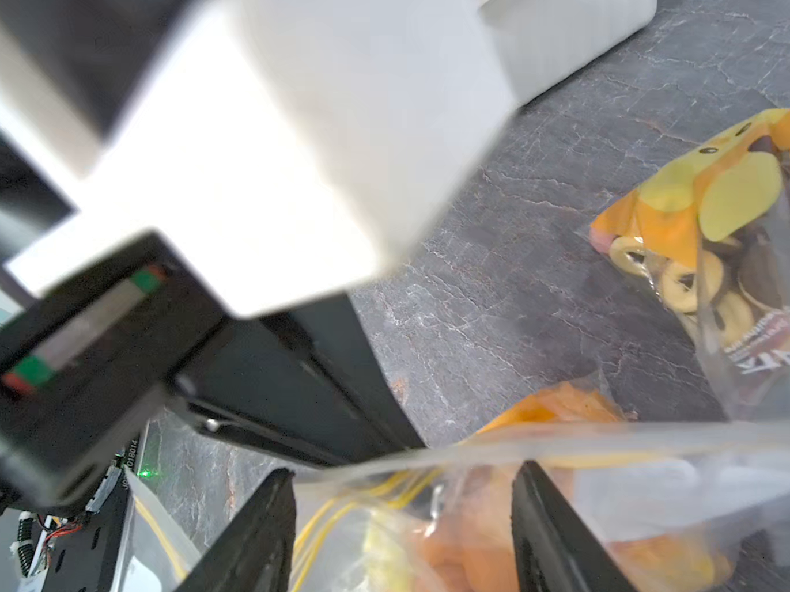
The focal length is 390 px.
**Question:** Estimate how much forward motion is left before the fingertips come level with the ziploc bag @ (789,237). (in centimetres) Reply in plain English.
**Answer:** About 8.1 centimeters, forward only.

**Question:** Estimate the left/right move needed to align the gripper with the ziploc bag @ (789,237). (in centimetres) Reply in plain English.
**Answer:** Probably 15.2 centimeters to the right.

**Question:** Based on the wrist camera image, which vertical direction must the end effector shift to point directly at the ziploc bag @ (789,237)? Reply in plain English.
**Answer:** Should be up.

